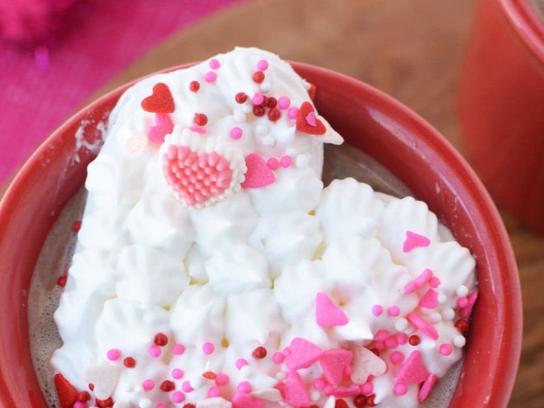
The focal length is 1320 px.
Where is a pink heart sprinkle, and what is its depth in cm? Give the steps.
Location: (196, 174)
Edges: (163, 162), (229, 185)
Apparent size = sqrt((229 - 163)^2 + (185 - 162)^2) = 70 px
Real size ≈ 1.0 cm
Depth = focal length * real size / apparent size = 1320 * 1.0 / 70 = 18.9 cm
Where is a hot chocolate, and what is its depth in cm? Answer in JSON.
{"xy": [245, 302], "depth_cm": 19.9}
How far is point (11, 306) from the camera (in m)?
0.20
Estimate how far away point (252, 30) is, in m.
0.27
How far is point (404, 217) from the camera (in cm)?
20.2
